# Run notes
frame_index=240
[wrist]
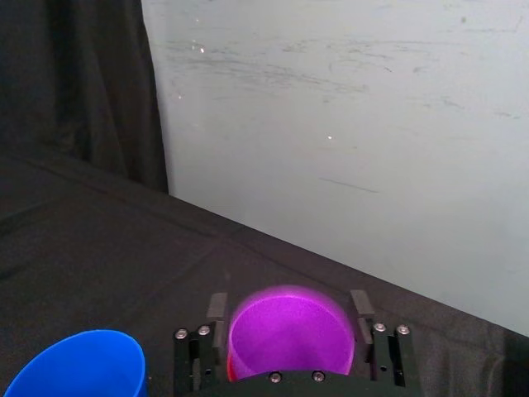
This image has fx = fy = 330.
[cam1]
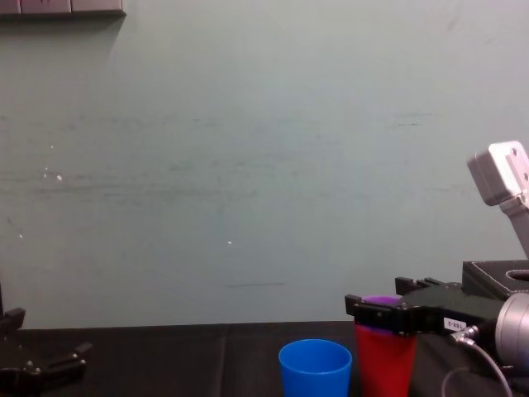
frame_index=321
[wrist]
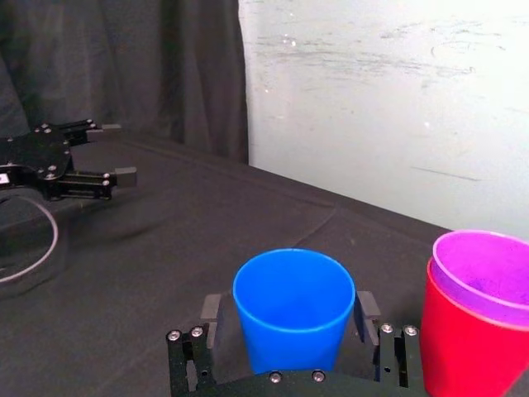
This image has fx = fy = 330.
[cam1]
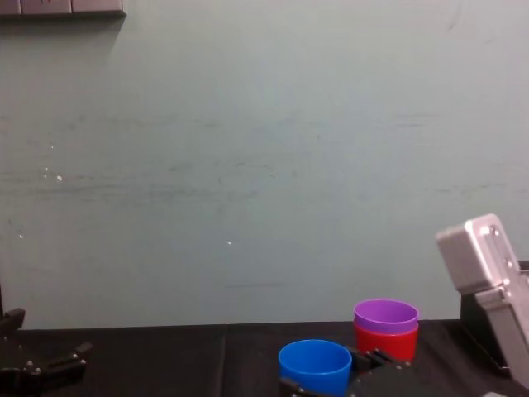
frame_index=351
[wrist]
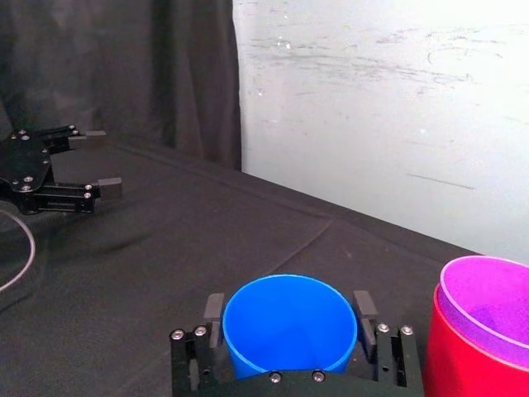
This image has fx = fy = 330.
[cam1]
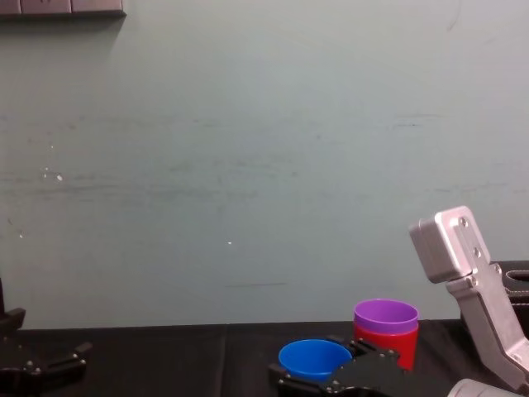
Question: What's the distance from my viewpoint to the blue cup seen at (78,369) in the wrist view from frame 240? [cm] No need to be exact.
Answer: 19

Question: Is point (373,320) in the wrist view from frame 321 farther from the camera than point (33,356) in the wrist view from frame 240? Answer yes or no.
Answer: no

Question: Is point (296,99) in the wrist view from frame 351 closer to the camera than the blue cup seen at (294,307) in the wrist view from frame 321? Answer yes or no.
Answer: no

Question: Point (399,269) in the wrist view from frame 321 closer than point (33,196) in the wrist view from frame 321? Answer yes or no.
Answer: yes

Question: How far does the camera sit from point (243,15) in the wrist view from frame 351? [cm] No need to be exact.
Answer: 77

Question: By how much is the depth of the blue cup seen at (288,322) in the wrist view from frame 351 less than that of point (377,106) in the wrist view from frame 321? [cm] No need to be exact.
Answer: 47

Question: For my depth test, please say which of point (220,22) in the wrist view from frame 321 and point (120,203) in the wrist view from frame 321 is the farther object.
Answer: point (220,22) in the wrist view from frame 321

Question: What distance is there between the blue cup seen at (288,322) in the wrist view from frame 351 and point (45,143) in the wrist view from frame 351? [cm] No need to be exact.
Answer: 28

